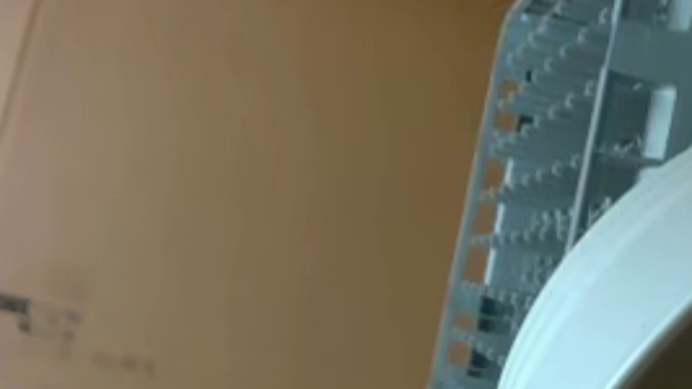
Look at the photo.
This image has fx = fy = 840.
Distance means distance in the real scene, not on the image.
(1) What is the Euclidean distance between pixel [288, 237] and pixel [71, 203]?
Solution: 267 millimeters
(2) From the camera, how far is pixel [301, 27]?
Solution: 1133 millimeters
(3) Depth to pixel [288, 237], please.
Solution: 1100 millimeters
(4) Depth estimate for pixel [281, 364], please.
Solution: 1081 millimeters
